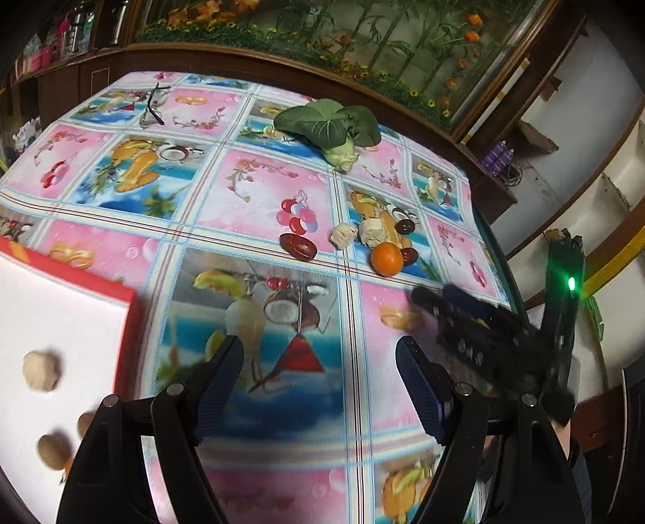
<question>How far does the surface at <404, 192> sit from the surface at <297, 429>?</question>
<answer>About 13.0 inches, straight-line.</answer>
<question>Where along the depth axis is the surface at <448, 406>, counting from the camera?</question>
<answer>Around 2.5 inches.</answer>
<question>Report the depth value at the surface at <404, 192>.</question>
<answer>It's about 13.3 inches away.</answer>
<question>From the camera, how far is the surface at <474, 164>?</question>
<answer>Estimated at 39.8 inches.</answer>
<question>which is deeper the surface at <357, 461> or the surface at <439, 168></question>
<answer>The surface at <439, 168> is farther.</answer>
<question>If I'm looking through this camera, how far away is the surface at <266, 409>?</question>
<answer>Somewhere near 5.0 inches.</answer>
